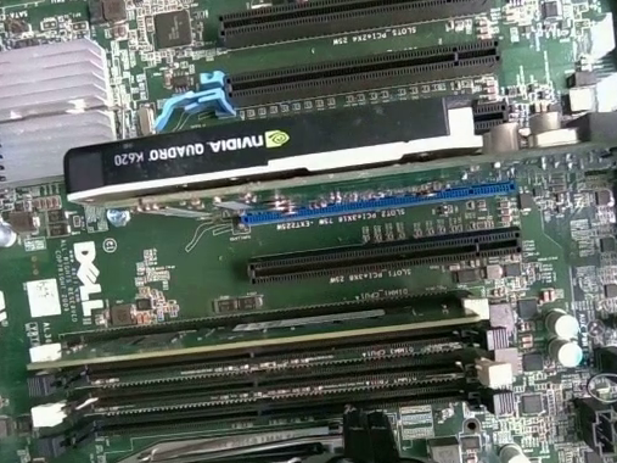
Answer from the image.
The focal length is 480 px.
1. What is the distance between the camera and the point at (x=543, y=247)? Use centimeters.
Approx. 16.4 cm.
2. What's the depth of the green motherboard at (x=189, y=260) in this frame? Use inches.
Approx. 6.9 in.
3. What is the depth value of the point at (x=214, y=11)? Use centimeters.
Approx. 17.5 cm.
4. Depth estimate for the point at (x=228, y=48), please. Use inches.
Approx. 6.8 in.
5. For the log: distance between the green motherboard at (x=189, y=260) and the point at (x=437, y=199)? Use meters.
Approx. 0.090 m.
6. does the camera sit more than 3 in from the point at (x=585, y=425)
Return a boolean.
True
